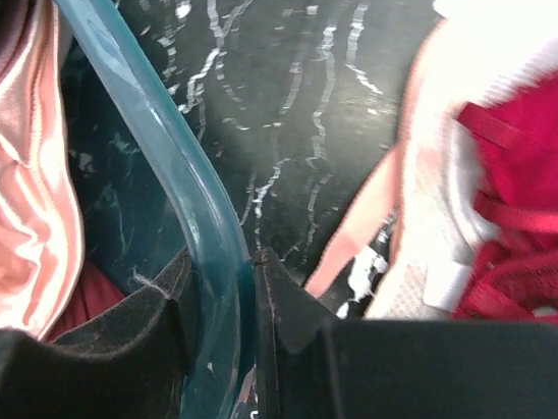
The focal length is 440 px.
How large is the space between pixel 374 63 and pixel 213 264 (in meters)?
0.144

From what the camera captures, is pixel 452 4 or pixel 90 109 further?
pixel 90 109

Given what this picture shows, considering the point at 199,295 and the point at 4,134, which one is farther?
the point at 4,134

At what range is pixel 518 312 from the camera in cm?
19.2

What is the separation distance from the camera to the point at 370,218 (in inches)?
8.86

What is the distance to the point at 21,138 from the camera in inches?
6.53

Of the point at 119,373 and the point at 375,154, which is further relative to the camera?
the point at 375,154

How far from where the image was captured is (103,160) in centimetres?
25.0

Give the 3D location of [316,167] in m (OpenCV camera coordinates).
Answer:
(0.019, -0.021, 0.229)

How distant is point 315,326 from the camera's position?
8.2 cm

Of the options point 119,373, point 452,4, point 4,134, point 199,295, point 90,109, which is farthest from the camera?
point 90,109

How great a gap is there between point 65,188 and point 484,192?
0.556ft

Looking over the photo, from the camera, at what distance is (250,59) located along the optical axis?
9.01 inches

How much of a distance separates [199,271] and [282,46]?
0.474ft

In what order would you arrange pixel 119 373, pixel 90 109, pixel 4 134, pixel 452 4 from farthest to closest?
pixel 90 109 > pixel 452 4 > pixel 4 134 > pixel 119 373

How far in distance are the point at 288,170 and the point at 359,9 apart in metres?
0.086

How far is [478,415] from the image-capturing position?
0.101ft

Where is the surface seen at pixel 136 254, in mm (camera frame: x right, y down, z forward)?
(-83, 26, 252)

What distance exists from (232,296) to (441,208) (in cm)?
12.1

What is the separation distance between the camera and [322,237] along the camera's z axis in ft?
0.762

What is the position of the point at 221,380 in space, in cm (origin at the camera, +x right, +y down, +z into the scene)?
(-1.6, 4.8, 12.4)

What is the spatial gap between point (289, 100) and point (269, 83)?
14mm

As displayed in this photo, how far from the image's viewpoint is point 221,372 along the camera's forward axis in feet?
0.407
